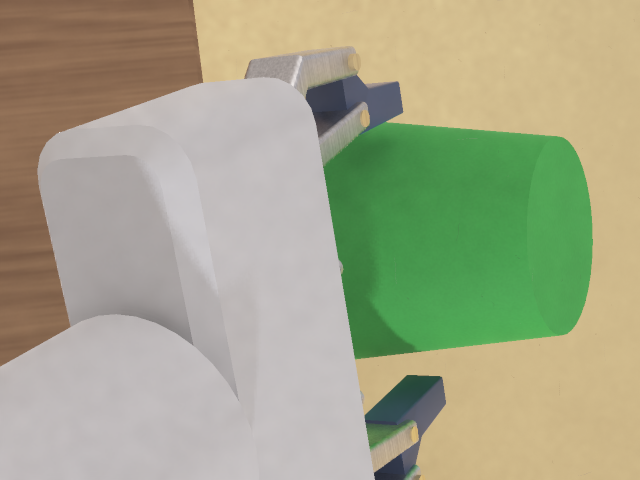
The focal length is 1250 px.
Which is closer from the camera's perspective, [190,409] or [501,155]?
[190,409]

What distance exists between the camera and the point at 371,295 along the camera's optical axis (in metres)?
0.353

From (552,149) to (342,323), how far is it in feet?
0.307

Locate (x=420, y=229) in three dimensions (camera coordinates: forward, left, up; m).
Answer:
(0.343, -0.028, 0.003)

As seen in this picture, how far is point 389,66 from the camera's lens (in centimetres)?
124.0

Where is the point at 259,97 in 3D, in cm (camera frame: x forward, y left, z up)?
(27.4, 1.3, 3.1)

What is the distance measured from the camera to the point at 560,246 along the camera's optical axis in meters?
0.356

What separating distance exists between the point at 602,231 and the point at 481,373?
0.623 ft

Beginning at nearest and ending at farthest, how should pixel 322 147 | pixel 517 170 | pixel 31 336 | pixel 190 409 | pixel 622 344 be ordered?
pixel 190 409 < pixel 322 147 < pixel 517 170 < pixel 31 336 < pixel 622 344

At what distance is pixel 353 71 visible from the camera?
327mm

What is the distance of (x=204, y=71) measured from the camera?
121.2 cm

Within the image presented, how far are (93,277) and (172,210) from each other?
27 mm

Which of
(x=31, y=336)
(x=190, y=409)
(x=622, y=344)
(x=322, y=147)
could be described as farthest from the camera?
(x=622, y=344)

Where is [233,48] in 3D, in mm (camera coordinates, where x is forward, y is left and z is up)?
(1221, 84, 187)

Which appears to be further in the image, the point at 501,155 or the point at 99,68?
the point at 99,68

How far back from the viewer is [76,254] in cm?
25.9

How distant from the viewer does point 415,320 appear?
35.4cm

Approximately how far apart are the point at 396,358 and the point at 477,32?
0.342 metres

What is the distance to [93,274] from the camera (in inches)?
10.17

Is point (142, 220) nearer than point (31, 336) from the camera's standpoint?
Yes

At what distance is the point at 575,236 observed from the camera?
0.367m

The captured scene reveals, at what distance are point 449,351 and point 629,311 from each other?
186 mm

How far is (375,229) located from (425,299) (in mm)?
24
